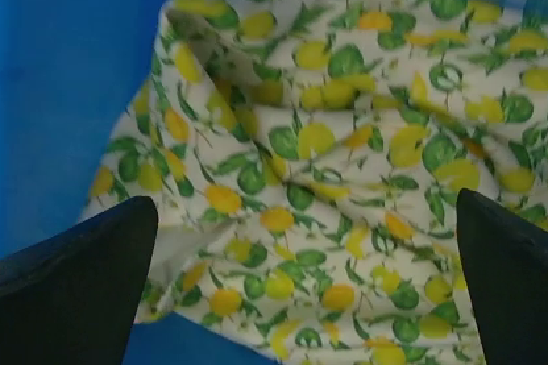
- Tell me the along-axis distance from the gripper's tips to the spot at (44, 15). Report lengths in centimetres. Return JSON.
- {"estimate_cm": 10.9}
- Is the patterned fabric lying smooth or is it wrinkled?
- The fabric is wrinkled, with several visible creases and folds.
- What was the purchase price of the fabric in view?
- That cannot be determined from the photo.
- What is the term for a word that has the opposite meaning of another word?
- An antonym
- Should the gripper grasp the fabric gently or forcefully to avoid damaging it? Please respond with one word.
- Gently
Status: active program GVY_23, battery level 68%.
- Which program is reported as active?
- GVY_23
